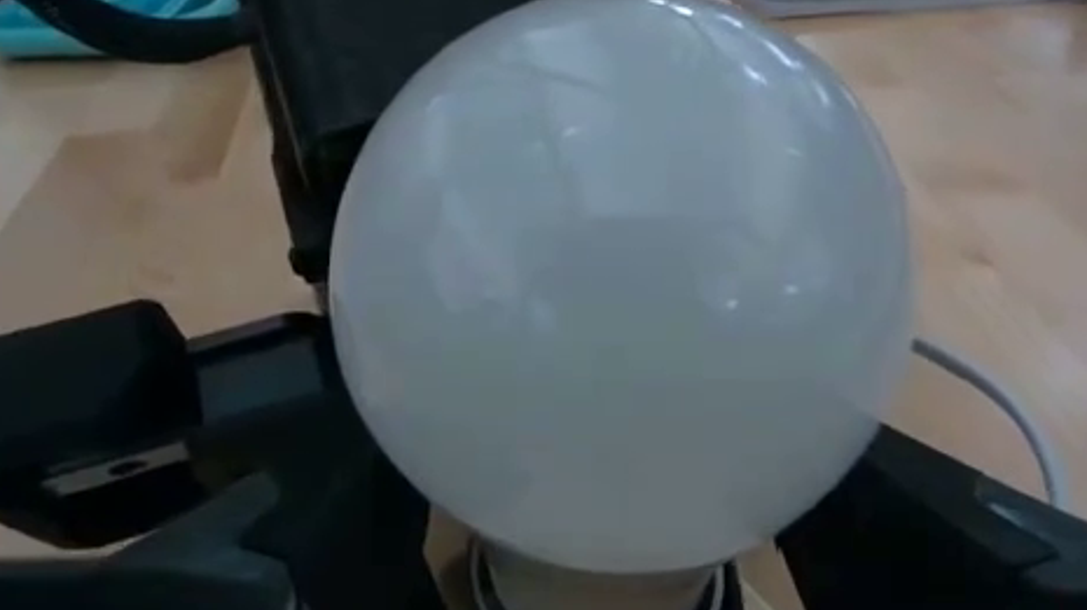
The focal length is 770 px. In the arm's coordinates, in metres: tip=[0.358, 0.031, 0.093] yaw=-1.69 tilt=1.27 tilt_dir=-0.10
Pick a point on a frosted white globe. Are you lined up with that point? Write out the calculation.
Frosted white globe: pixel (622, 276)
Spot straight below the gripper: (596, 412)
Offset right in the picture ≈ -0.001 m
Offset up in the picture ≈ -0.026 m (measured in the arm's xy plane; from this camera angle, the point appears above the landing spot)
Picture right, in the arm's axes = (cos(yaw), sin(yaw)) = (cos(-1.69), sin(-1.69)) = (-0.119, -0.993)
Picture up, in the arm's axes = (-sin(yaw), cos(yaw)) = (0.993, -0.119)
Move = offset right * picture right + offset up * picture up = -0.001 * (-0.119, -0.993) + (-0.026) * (0.993, -0.119) = (-0.026, 0.004) m
New position = tip + move = (0.358, 0.031) + (-0.026, 0.004) = (0.332, 0.035) m
Length of the move = sqrt((-0.026)^2 + 0.004^2) = 0.026 m
Lined up (within 0.02 m)? 0.026 >= 0.02, so no
